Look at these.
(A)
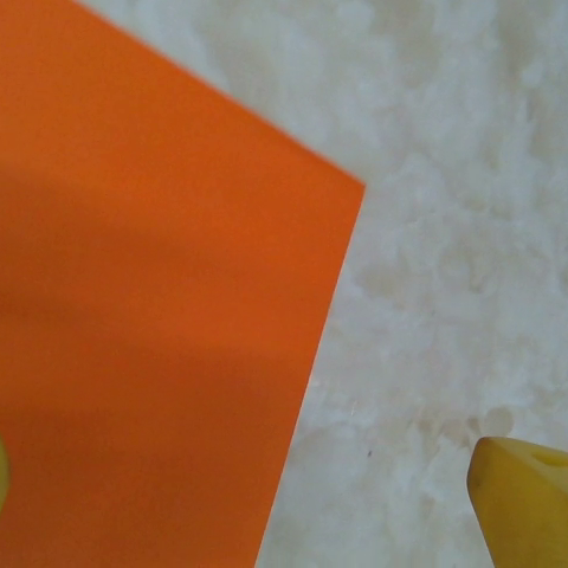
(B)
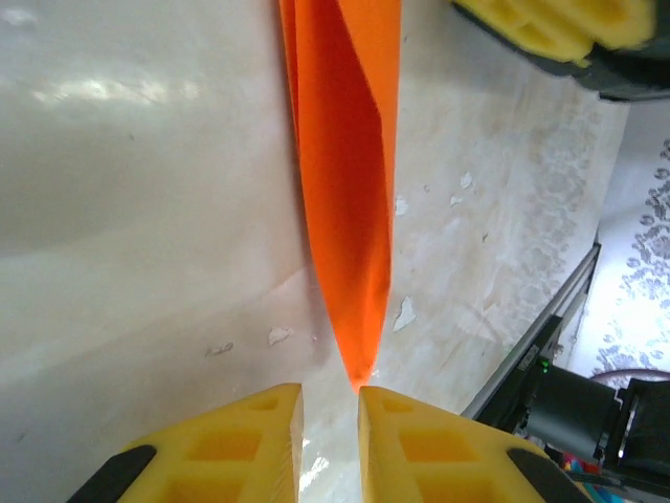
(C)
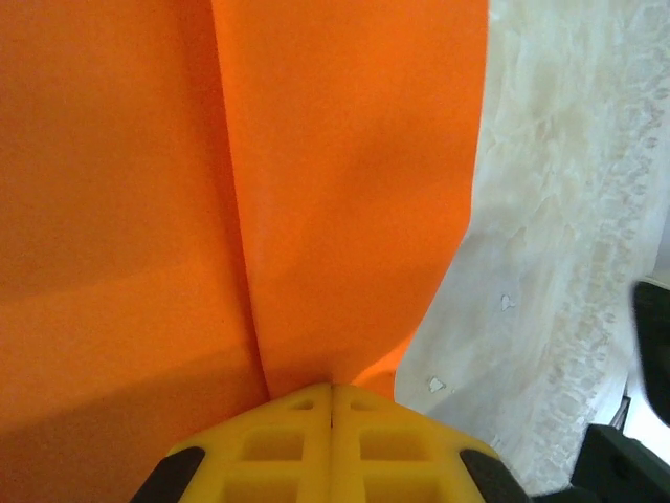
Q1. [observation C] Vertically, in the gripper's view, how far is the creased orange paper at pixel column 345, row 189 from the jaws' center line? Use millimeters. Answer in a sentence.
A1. Jog 48 mm up.

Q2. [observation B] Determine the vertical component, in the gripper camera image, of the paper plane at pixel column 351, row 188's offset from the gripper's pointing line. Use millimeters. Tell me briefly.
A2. Just 46 mm up.

